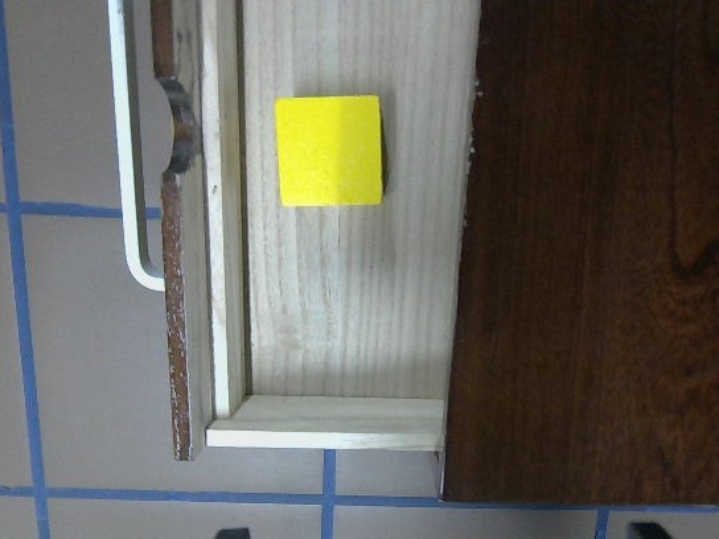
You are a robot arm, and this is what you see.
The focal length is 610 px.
Can you tell how far the white handle is from the camera?
Answer:
Maybe 323 mm.
What depth would a depth sensor at the camera report for the block?
Answer:
I'd say 286 mm.
Would you mind estimating how wide the block is?
Answer:
Somewhere near 49 mm.
